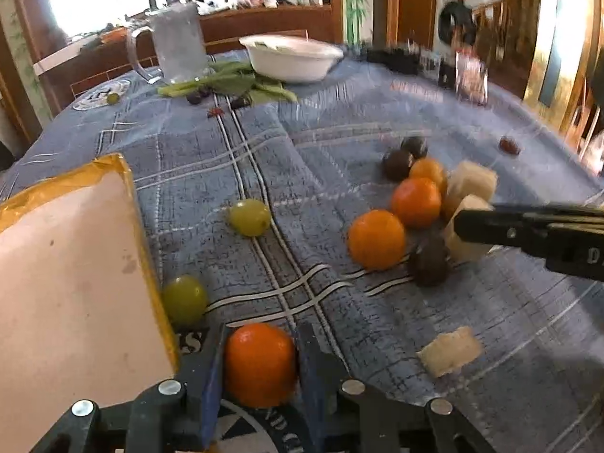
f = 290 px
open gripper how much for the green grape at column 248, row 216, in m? 0.025 m
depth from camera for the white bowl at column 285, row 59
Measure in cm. 32.1 cm
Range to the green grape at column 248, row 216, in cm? 18.3 cm
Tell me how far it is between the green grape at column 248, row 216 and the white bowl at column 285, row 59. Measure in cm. 27.2 cm
